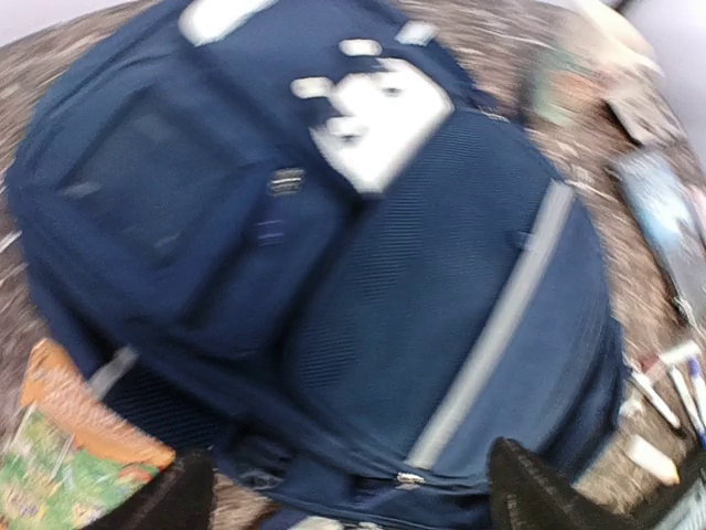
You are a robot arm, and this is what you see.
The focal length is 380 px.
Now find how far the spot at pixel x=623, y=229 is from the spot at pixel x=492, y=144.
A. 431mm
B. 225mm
B
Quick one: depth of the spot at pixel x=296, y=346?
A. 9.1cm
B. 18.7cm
B
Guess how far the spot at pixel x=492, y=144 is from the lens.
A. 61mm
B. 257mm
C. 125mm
B
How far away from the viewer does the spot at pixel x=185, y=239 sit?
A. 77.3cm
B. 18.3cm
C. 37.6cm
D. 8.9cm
B
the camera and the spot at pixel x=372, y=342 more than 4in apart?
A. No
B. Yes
B
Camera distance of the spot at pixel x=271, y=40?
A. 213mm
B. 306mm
A
